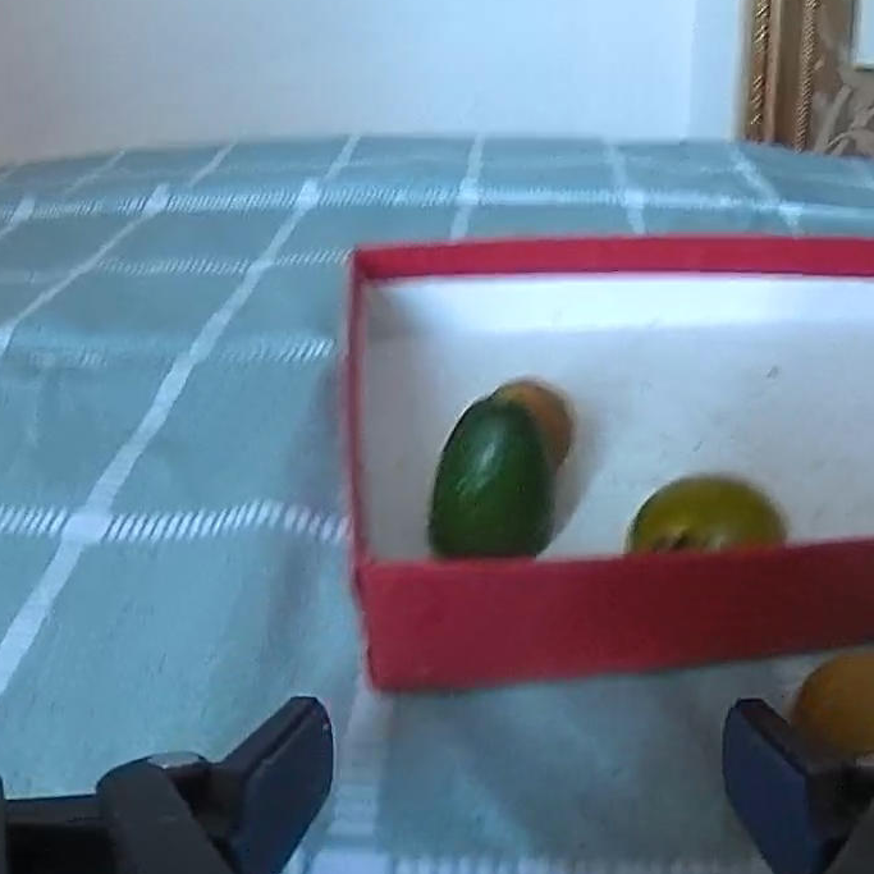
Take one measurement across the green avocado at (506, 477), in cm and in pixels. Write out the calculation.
Actual size ≈ 2.7 cm
Endpoints: (435, 477), (553, 477)
Size in pixels = 553 - 435 = 118 px
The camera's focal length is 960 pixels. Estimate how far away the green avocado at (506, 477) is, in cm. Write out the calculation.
Depth = focal length * actual size / size in pixels = 960 * 2.7 / 118 = 22.0 cm
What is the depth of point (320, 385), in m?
0.311
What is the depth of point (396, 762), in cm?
17.7
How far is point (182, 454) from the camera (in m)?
0.271
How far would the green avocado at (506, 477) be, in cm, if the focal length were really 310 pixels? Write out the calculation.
Depth = focal length * actual size / size in pixels = 310 * 2.7 / 118 = 7.1 cm
